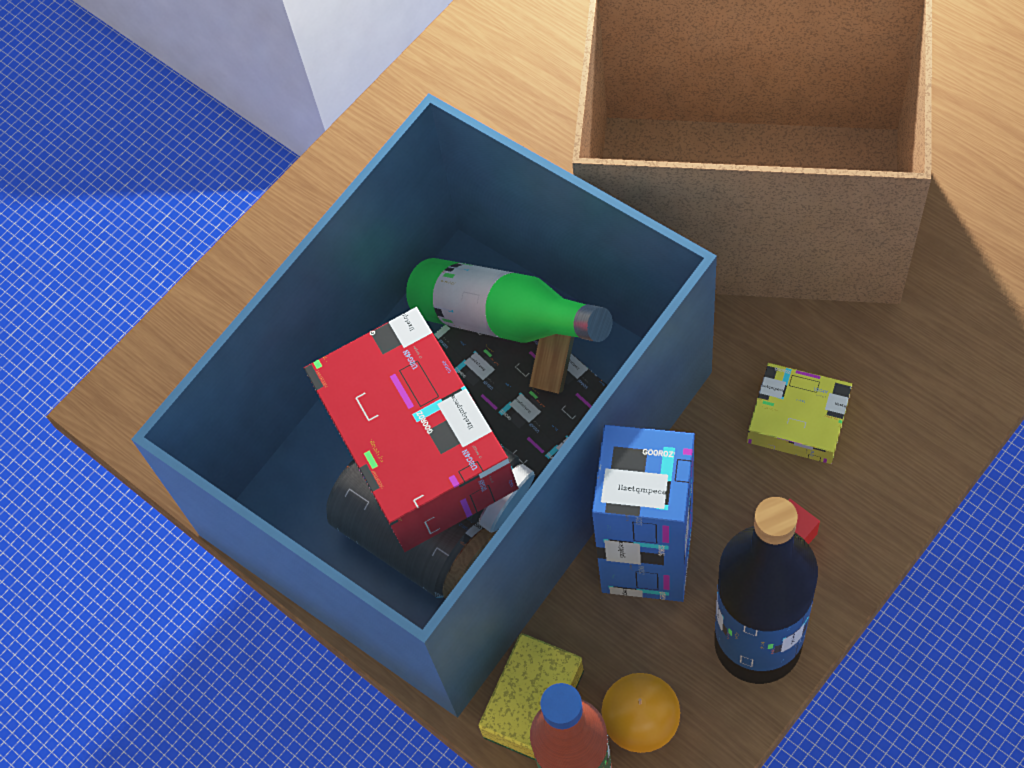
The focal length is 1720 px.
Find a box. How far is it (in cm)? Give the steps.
Position in the image: (412, 429)
Edge pixels: (363, 336), (463, 518)
Size in pixels = sqrt((463 - 363)**2 + (518 - 336)**2) = 208 px
Real size ~ 17.4 cm
Depth = focal length * real size / size in pixels = 1720 * 17.4 / 208 = 143.9 cm
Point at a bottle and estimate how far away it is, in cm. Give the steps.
Position in the image: (568, 731)
Edge pixels: (531, 725), (605, 725)
Size in pixels = 605 - 531 = 74 px
Real size ~ 5.7 cm
Depth = focal length * real size / size in pixels = 1720 * 5.7 / 74 = 132.5 cm
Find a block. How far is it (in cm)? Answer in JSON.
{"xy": [552, 363], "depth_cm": 156.6}
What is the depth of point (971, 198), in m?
1.667
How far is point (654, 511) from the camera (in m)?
1.345
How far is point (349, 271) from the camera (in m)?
1.544
